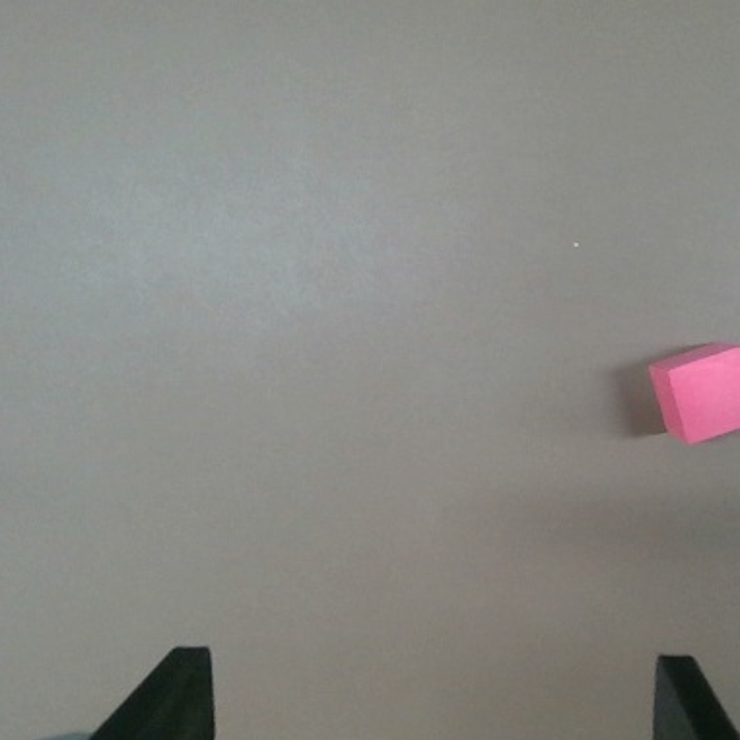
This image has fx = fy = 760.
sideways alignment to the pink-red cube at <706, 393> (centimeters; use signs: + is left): -17.6
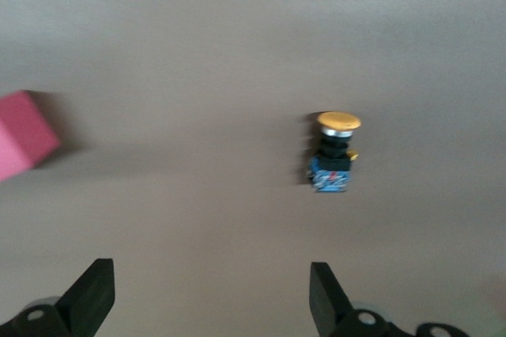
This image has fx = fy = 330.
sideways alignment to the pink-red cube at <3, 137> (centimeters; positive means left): 17.3
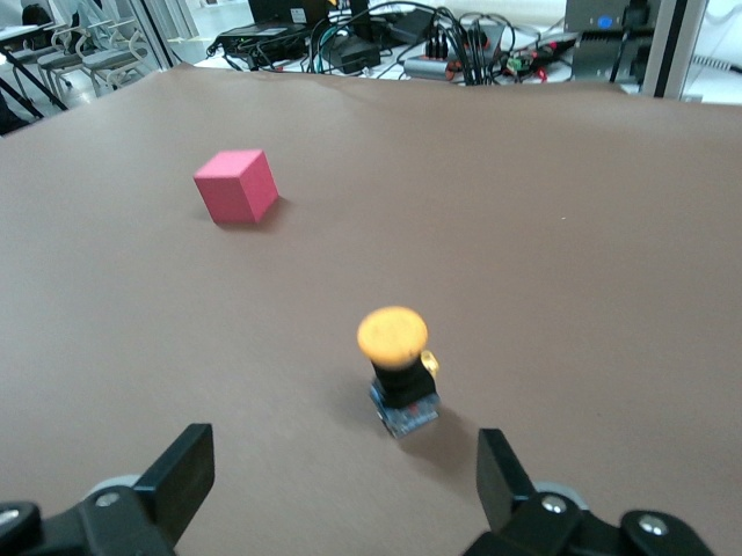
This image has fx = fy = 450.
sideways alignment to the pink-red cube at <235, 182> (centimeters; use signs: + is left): 13.6
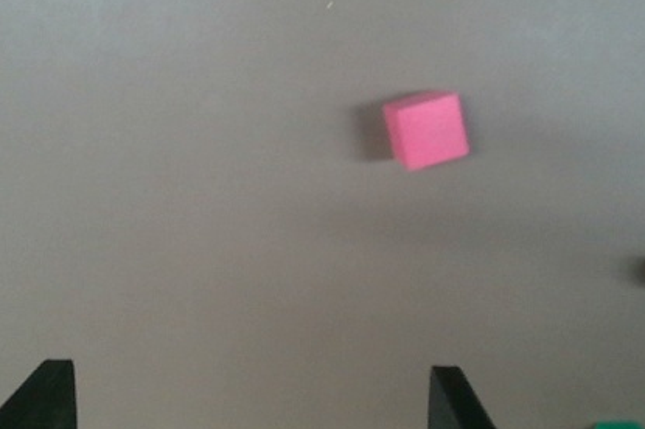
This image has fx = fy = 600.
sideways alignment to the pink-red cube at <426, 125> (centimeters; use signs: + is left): -13.7
